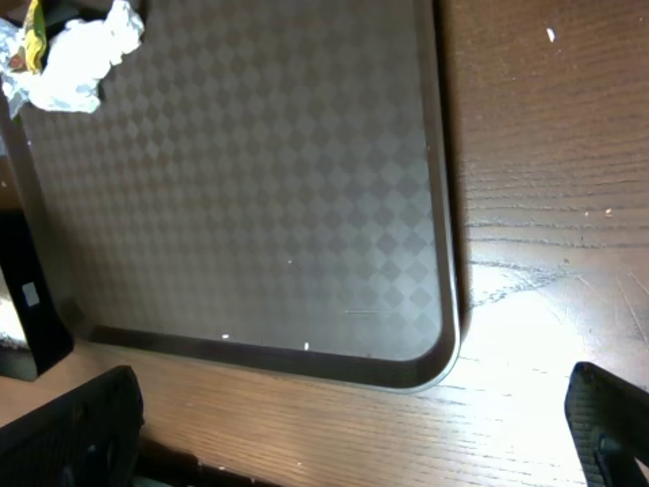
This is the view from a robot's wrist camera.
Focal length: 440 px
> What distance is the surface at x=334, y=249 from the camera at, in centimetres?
29.5 centimetres
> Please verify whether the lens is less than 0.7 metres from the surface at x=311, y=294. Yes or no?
Yes
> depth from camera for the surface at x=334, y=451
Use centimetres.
34.9 centimetres
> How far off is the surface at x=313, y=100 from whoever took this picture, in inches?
10.7 inches
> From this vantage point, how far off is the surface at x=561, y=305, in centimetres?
23.6 centimetres
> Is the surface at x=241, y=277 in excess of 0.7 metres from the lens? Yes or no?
No
